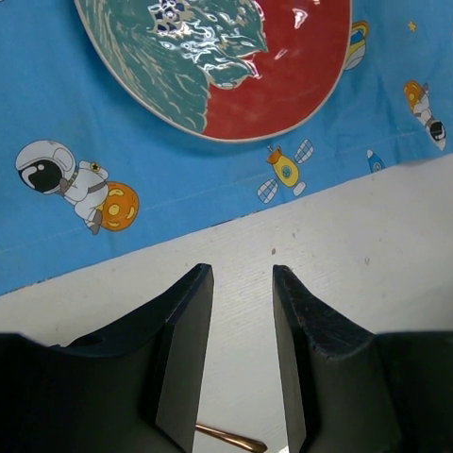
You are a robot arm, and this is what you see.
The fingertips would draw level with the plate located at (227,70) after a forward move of 195 millimetres.
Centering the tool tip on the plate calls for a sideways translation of 14 millimetres left.
